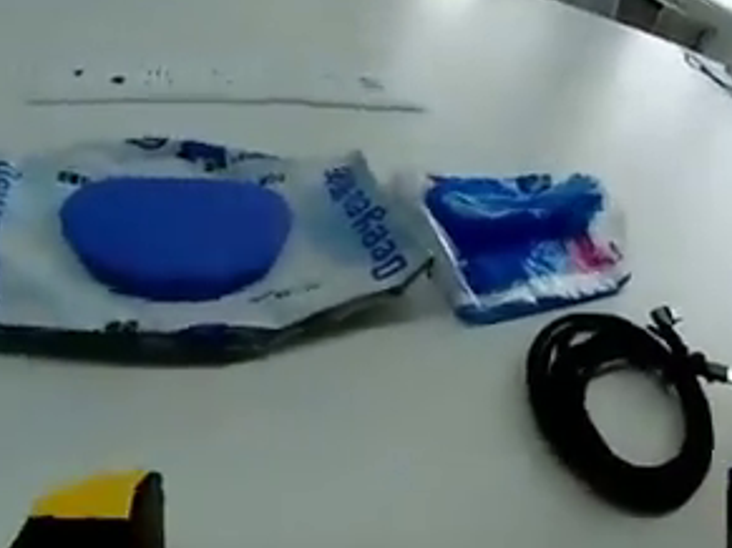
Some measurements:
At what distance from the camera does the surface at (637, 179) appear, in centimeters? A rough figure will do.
About 42 cm from the camera.

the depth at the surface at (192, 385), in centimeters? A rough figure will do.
Somewhere near 19 cm.

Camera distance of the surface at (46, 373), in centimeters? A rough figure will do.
About 17 cm from the camera.

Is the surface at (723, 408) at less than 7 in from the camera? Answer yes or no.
No.

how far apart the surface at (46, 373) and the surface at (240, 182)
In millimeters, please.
It comes to 134 mm.

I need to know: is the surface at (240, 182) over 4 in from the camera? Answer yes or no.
Yes.

